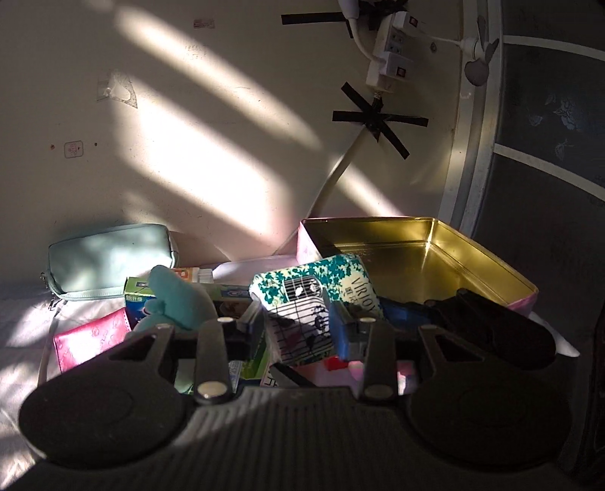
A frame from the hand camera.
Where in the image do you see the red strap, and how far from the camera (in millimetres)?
I can't see the red strap here.
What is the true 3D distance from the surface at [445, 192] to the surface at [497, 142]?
185 mm
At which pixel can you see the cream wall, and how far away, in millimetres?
[189, 170], 387 mm
